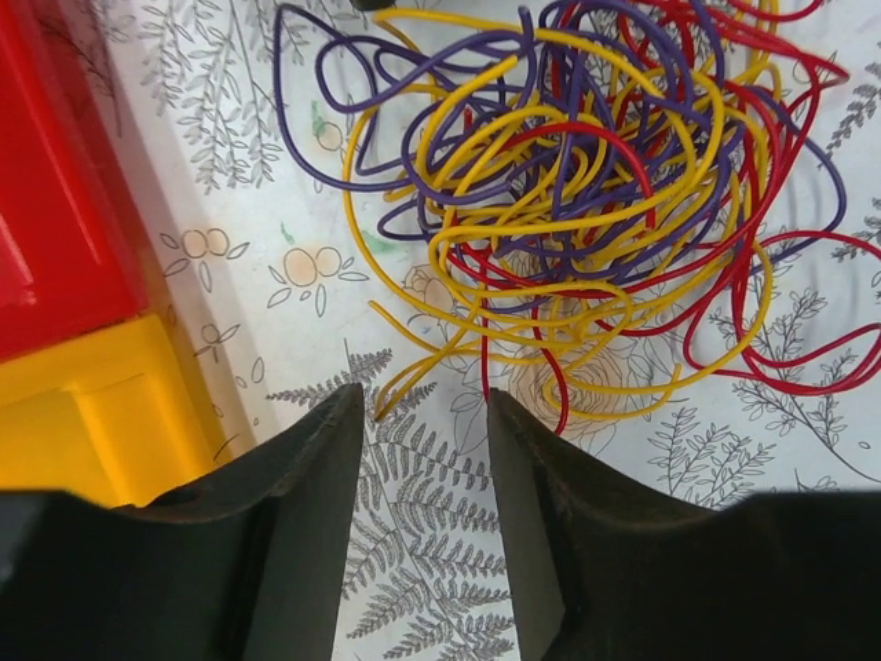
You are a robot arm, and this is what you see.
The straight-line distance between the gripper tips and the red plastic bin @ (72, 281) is 10.1 centimetres.
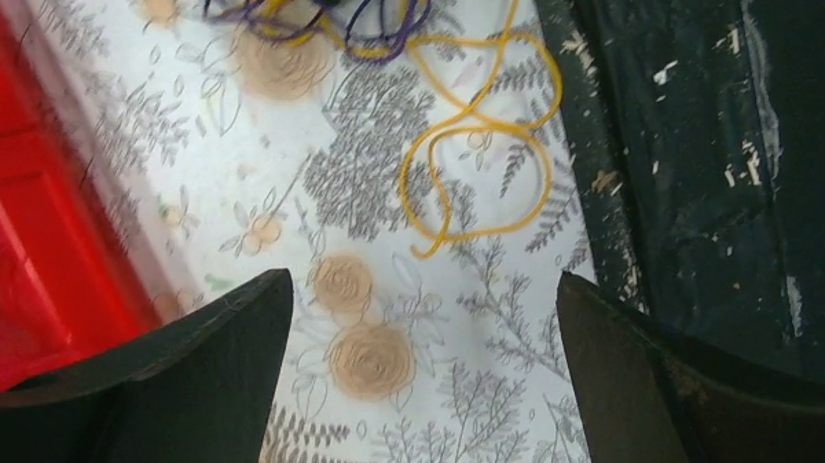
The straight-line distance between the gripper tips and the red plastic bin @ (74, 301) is 14.6 centimetres.
